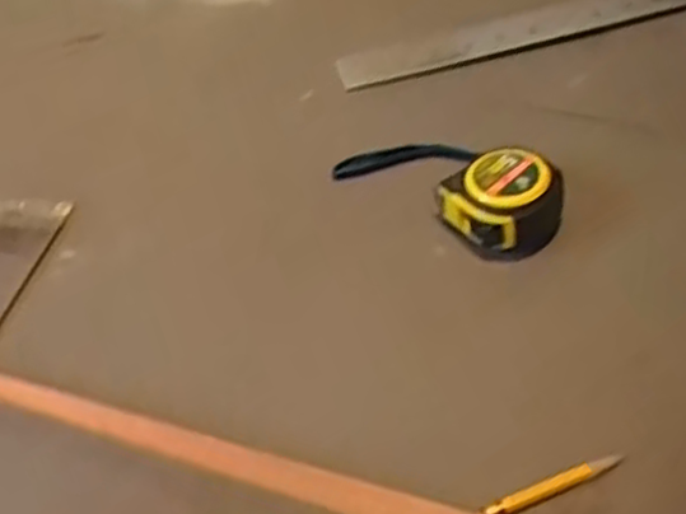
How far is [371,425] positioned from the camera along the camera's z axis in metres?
0.546

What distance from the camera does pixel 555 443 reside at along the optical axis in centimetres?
51.0

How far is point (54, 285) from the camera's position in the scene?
581 millimetres

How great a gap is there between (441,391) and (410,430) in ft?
0.093

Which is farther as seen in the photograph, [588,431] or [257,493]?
[588,431]

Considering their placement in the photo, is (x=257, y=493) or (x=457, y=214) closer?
(x=257, y=493)

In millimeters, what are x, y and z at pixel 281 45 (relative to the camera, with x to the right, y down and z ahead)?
(-47, -164, 738)

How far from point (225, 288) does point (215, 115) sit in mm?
143

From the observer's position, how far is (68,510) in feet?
1.549

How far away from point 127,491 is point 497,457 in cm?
19.7

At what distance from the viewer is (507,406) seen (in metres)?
0.531

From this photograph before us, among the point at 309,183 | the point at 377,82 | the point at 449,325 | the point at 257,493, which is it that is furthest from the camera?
the point at 377,82

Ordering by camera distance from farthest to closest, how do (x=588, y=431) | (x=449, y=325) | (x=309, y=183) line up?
(x=309, y=183) → (x=449, y=325) → (x=588, y=431)

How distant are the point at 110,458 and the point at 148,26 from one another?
390 mm

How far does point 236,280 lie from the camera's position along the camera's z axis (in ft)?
1.954

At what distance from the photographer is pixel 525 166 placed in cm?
57.2

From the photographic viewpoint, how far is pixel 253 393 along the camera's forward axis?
565mm

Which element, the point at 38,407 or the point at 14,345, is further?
the point at 14,345

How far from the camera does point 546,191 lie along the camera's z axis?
0.569 metres

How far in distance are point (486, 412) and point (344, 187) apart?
18.0cm

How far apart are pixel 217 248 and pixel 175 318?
53 millimetres

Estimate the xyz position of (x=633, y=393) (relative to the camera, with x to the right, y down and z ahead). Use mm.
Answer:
(154, 73, 503)

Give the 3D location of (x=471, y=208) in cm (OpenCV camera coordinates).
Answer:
(7.8, -3.0, 57.3)
